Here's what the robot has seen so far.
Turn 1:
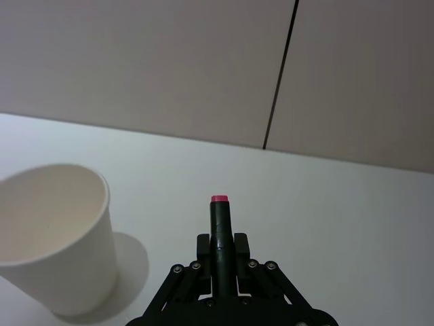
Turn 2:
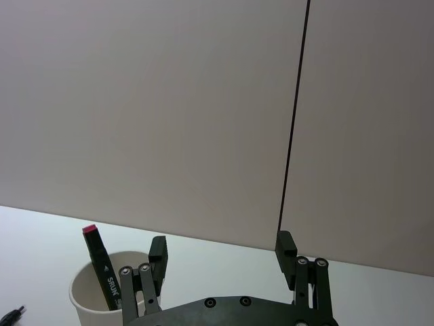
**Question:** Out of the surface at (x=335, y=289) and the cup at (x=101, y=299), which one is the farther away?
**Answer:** surface at (x=335, y=289)

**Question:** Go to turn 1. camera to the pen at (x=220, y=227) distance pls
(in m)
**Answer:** 0.17

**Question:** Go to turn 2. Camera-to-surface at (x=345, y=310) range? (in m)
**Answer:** 0.40

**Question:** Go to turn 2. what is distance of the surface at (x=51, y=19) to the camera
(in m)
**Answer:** 0.45

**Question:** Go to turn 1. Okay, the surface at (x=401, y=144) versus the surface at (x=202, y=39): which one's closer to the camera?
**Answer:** surface at (x=202, y=39)

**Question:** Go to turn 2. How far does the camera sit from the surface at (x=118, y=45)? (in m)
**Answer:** 0.44

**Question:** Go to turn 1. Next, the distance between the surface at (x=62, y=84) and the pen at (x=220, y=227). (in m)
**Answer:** 0.37

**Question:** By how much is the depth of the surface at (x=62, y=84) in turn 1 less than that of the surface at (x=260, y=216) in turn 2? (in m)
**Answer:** 0.09

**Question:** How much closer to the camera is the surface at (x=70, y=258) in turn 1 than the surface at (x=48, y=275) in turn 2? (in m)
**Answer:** 0.24

